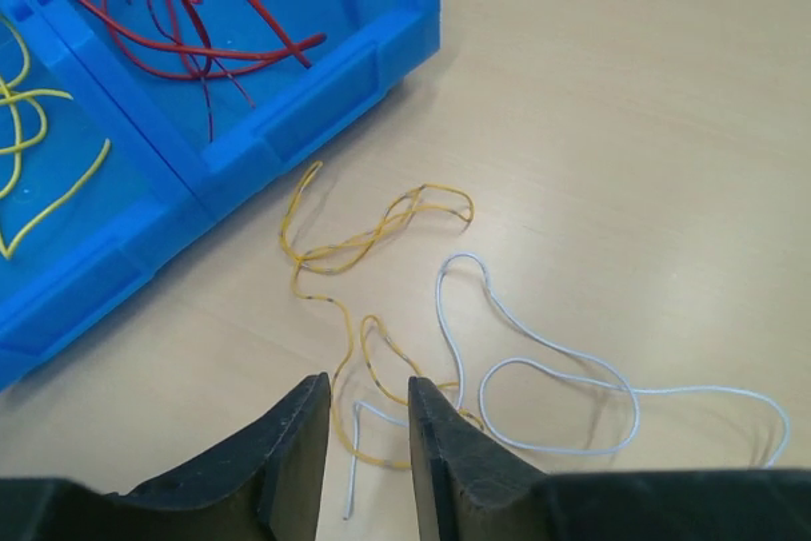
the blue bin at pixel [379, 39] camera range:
249 millimeters.
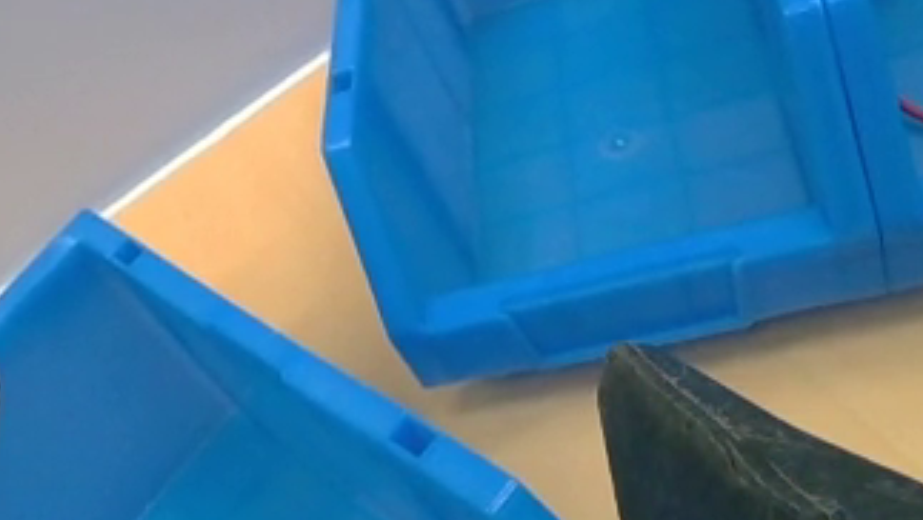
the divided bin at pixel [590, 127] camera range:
460 millimeters.
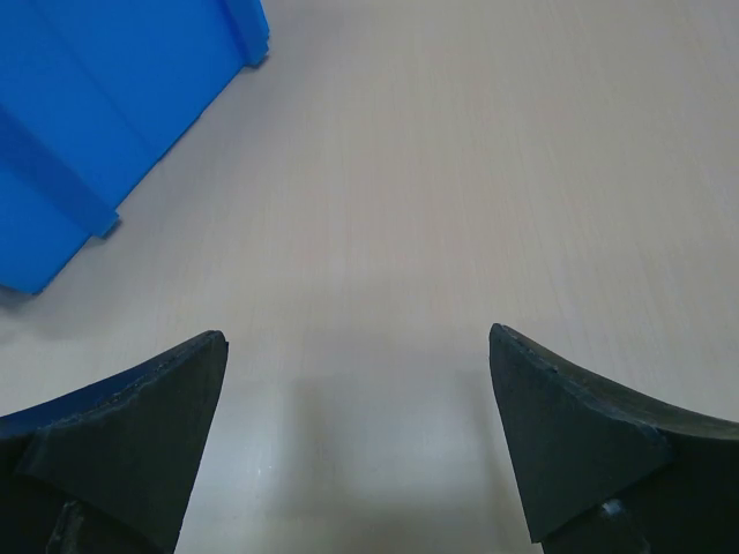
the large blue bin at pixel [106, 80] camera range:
213 millimeters.
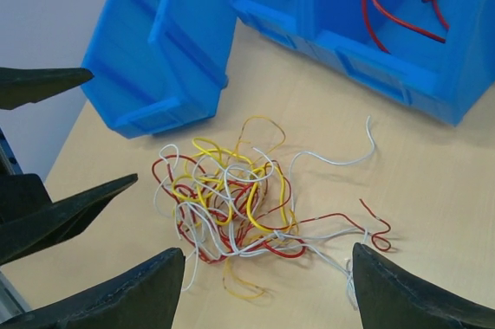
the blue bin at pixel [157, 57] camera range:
349 millimeters.
